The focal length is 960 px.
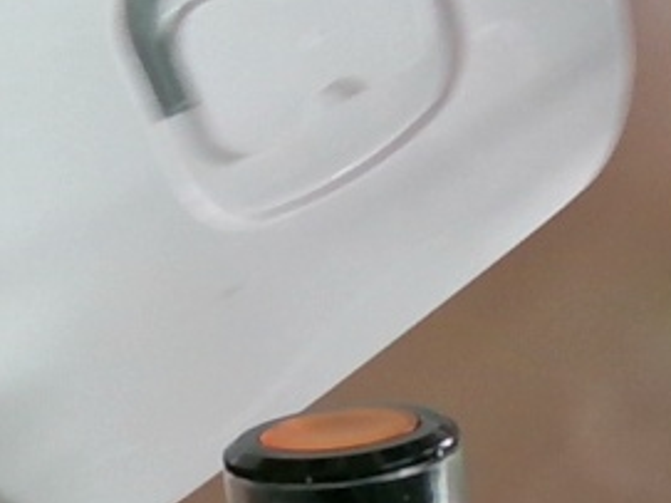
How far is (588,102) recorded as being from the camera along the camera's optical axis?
16.49 inches

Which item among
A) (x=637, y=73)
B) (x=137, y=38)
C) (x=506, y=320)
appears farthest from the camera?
(x=637, y=73)

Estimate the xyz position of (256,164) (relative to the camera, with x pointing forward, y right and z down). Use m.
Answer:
(0.326, -0.025, -0.028)

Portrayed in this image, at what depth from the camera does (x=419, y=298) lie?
379 mm

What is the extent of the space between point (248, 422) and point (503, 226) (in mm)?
141

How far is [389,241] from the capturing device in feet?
1.195

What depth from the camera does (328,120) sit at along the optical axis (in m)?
0.342

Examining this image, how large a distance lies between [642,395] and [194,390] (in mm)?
544

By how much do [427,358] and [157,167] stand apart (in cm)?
33.2

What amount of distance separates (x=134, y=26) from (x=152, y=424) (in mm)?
121

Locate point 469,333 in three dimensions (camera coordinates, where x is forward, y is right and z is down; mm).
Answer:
(620, 88, 54)

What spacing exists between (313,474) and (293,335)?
8.26 inches

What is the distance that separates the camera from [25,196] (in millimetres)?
275

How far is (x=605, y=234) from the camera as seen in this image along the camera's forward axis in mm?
695

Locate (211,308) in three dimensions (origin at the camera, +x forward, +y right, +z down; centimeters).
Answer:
(31.9, -4.0, 1.9)

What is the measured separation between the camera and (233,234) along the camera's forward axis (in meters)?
0.320

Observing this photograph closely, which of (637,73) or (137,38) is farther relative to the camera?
(637,73)

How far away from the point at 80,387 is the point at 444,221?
0.157 m

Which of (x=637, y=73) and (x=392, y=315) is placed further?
(x=637, y=73)

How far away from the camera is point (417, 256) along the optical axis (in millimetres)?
374

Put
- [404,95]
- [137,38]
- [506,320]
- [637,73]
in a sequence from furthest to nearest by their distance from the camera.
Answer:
1. [637,73]
2. [506,320]
3. [404,95]
4. [137,38]

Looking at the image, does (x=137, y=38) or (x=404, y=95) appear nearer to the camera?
(x=137, y=38)

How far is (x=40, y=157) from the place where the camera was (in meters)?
0.277
